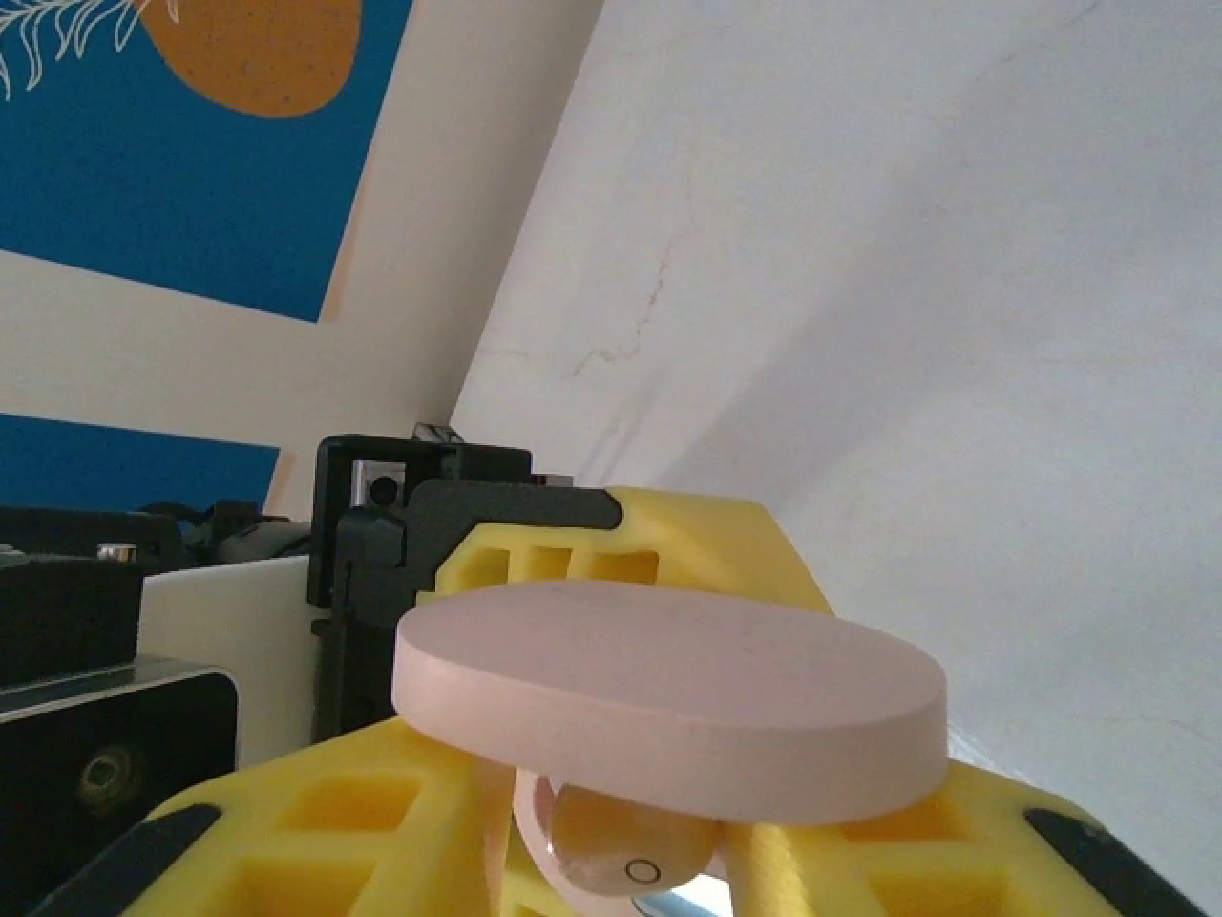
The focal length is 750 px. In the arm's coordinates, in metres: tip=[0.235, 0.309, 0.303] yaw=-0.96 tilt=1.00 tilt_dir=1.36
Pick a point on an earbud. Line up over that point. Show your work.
Earbud: pixel (621, 851)
Going straight down, the gripper lands at: (1164, 649)
Error right in the image ≈ 0.001 m
Error up in the image ≈ -0.014 m
Image right, in the arm's axes = (cos(yaw), sin(yaw)) = (cos(-0.96), sin(-0.96)) = (0.574, -0.819)
Image up, in the arm's axes = (-sin(yaw), cos(yaw)) = (0.819, 0.574)
Move = error right × image right + error up × image up = 0.001 × (0.574, -0.819) + (-0.014) × (0.819, 0.574) = (-0.011, -0.009) m
Target = tip + move = (0.235, 0.309) + (-0.011, -0.009) = (0.224, 0.300) m
Distance to move = √((-0.011)² + (-0.009)²) = 0.014 m
Lined up before moving (within 0.02 m)? 0.014 < 0.02, so yes
